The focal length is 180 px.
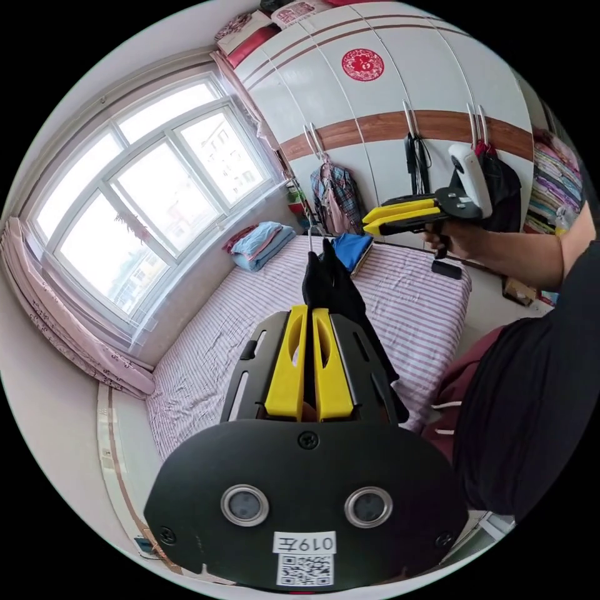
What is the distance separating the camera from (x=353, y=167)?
1.492m

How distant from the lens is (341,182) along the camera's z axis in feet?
5.230

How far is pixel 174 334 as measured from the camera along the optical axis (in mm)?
1751

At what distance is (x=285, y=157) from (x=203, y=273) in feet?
6.494

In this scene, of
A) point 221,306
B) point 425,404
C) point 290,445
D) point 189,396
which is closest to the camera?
point 290,445

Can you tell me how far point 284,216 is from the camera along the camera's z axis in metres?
2.482

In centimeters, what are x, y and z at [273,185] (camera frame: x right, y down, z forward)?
(-46.9, -188.1, 239.4)

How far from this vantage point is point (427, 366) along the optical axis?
28.77 inches

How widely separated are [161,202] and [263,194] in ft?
4.658

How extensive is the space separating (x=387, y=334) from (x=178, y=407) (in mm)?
1751

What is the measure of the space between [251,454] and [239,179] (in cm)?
292.6

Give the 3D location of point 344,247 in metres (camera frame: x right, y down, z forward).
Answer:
(0.322, -0.449, 1.300)

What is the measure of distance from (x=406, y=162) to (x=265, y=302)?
1.824 m

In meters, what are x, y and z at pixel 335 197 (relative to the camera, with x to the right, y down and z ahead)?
(0.358, -1.193, 1.734)

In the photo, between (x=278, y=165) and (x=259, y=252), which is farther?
(x=278, y=165)

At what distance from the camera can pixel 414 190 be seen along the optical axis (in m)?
1.297

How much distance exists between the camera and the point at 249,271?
1903 millimetres

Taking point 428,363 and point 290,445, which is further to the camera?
point 428,363

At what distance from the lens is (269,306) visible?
143.8cm

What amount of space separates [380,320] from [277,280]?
976mm

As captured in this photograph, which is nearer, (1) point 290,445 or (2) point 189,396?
(1) point 290,445

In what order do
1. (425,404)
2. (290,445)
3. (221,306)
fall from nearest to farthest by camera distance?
(290,445) < (425,404) < (221,306)

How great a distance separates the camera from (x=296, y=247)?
178.2 centimetres
